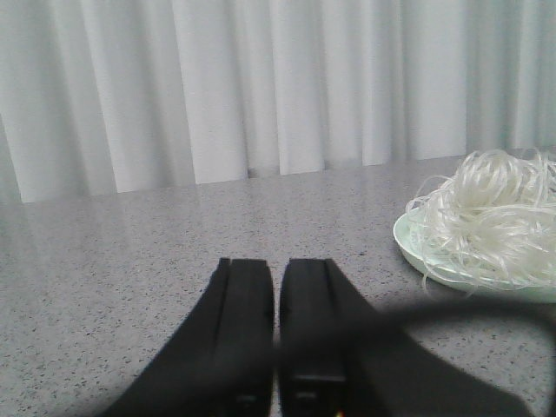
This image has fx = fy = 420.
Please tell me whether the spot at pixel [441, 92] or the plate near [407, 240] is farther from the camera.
the spot at pixel [441, 92]
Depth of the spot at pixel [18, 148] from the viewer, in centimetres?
70.4cm
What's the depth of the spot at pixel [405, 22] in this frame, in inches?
28.3in
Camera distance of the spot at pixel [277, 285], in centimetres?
36.0cm
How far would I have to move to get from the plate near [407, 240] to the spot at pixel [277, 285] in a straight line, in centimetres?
12.7cm
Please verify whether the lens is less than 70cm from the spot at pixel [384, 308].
yep
